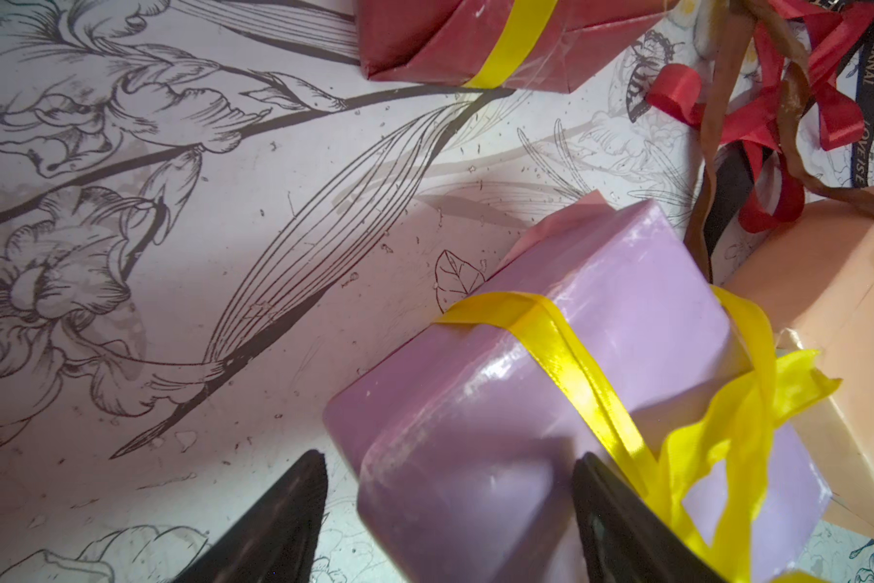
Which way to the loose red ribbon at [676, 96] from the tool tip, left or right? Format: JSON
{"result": "right"}

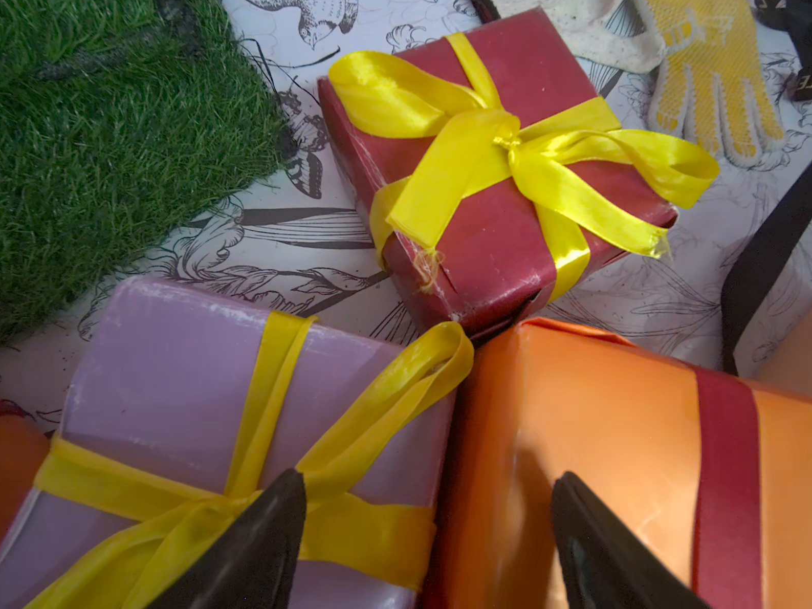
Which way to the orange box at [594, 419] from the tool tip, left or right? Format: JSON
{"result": "right"}

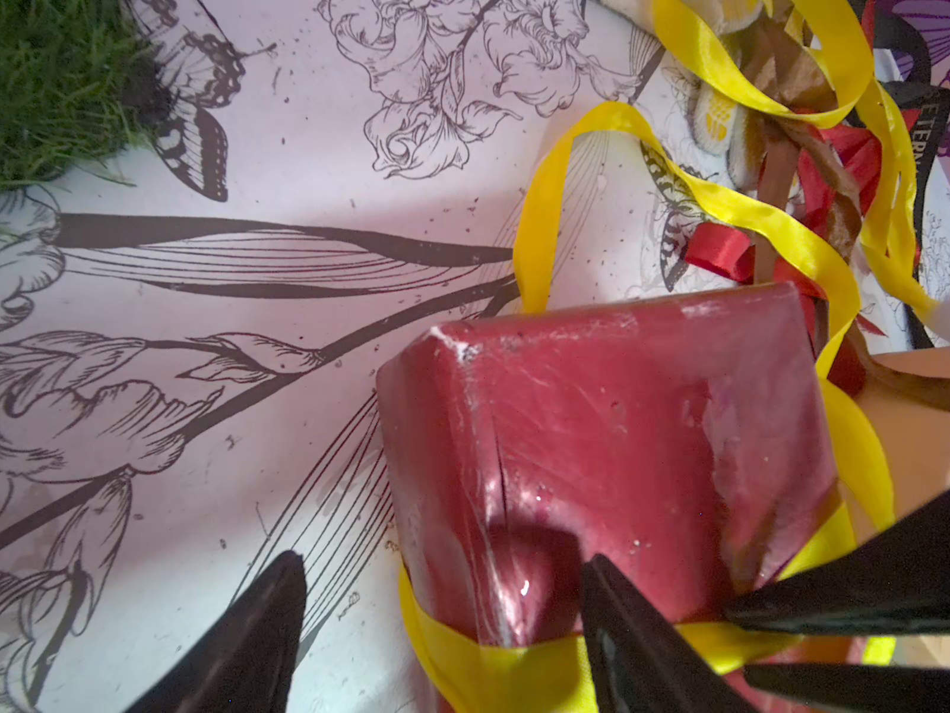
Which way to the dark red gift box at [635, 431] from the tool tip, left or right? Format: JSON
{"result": "right"}

